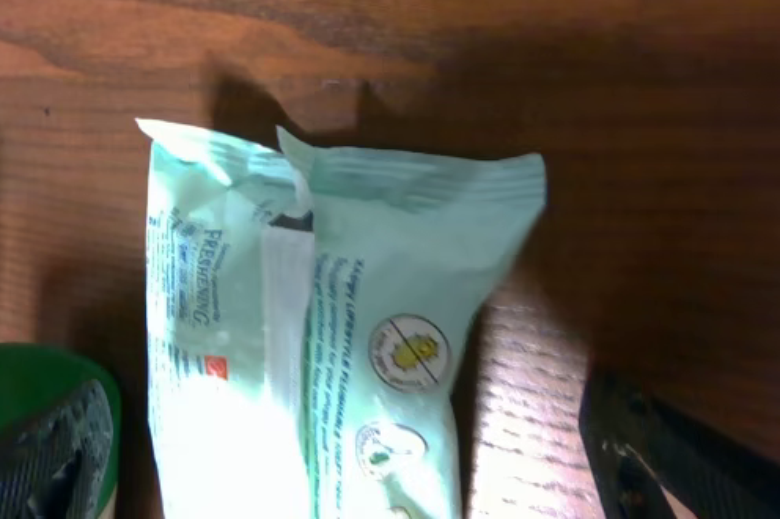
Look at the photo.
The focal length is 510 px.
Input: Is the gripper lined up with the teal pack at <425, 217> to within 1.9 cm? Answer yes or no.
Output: No
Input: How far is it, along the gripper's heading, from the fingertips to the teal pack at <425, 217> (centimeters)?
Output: ~0.7 cm
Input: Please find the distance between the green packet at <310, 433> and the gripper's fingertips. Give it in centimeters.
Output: ~0.5 cm
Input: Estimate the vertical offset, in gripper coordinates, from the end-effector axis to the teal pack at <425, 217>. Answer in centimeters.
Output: Up: 3.8 cm
